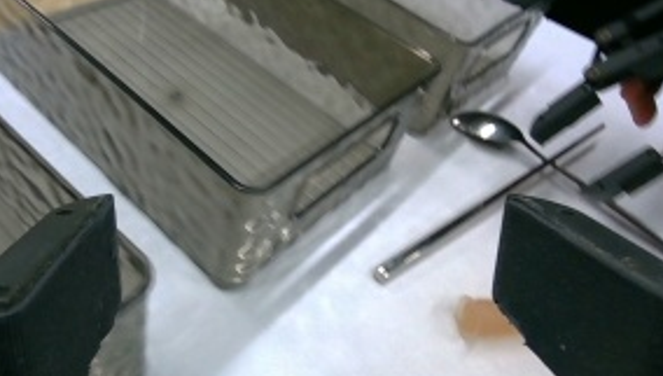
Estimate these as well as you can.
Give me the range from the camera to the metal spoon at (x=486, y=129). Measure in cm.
Close to 37.9 cm.
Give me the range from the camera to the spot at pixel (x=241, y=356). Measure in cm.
Close to 22.4 cm.
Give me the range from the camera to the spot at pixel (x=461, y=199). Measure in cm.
Close to 33.3 cm.
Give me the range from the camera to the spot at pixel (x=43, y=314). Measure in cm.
Close to 6.3 cm.
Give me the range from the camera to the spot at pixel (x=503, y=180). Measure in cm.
Close to 35.6 cm.
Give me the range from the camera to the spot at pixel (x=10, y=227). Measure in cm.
Close to 22.9 cm.
